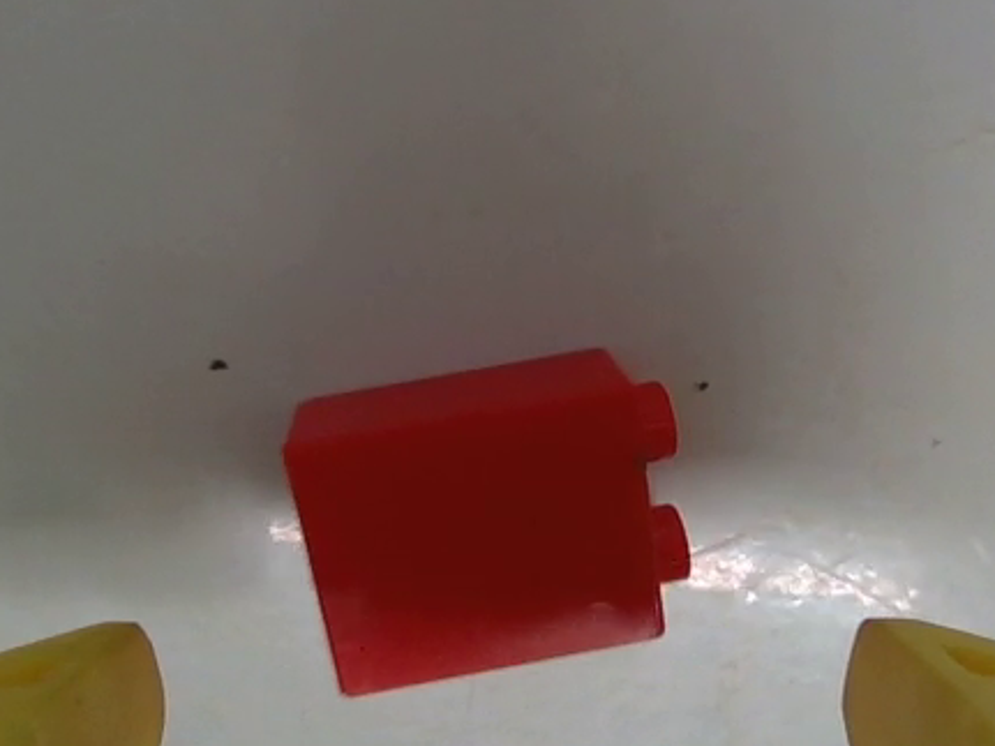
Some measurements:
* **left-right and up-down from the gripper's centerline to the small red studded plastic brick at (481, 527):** Left: 0.00 meters; up: 0.01 meters.
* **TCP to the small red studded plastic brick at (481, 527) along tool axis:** 0.01 meters.
